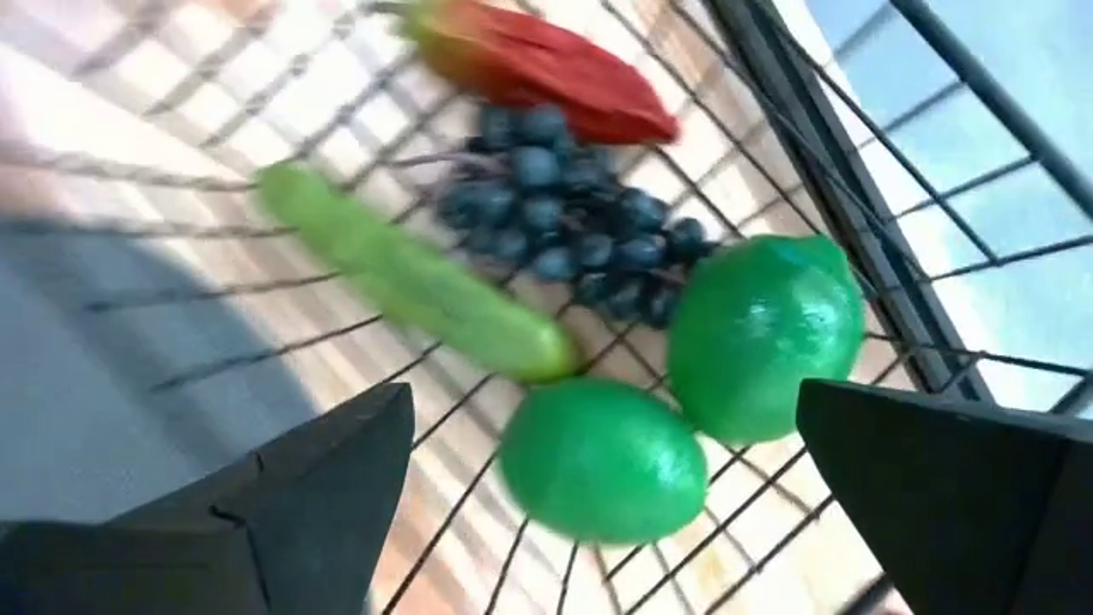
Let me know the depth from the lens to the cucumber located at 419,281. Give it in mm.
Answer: 227 millimetres
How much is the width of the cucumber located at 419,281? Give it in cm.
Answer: 3.6 centimetres
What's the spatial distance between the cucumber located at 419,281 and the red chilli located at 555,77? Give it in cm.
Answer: 10.0 centimetres
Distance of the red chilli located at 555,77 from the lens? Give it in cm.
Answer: 22.4 centimetres
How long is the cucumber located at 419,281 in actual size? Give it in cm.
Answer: 16.0 centimetres
